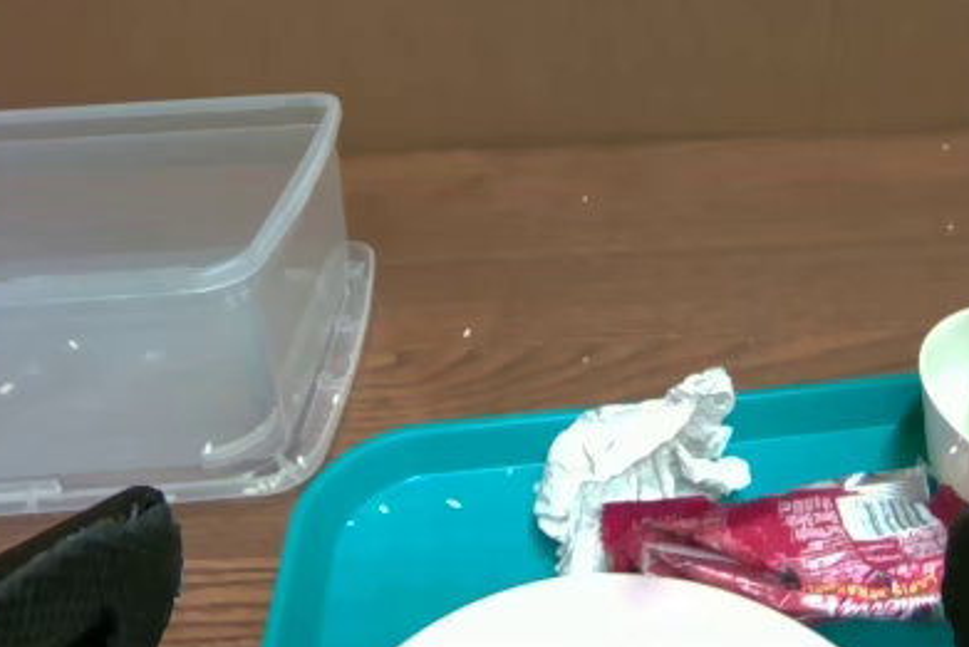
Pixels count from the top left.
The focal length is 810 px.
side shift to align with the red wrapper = Right 8.9 cm.
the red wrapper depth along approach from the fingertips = 12.9 cm.
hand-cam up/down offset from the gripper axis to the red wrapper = Down 14.0 cm.
